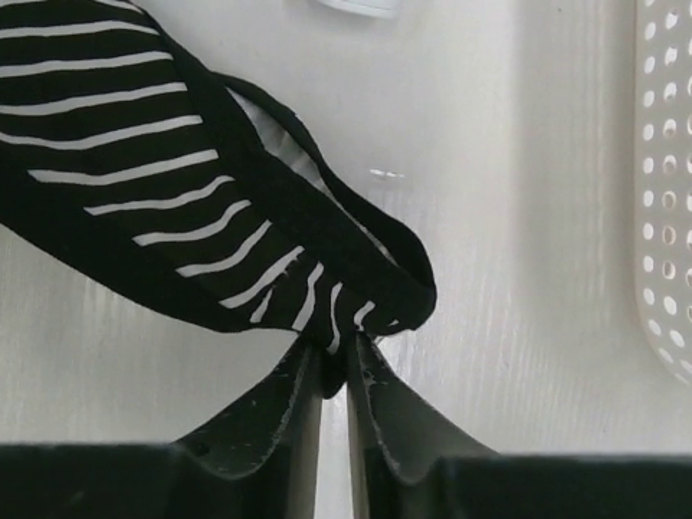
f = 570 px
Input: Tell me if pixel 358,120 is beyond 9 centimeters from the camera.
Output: Yes
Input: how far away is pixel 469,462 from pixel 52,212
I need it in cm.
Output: 10.9 centimeters
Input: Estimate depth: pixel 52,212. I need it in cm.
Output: 11.6 centimeters
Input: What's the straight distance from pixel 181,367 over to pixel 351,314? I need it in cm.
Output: 7.1 centimeters
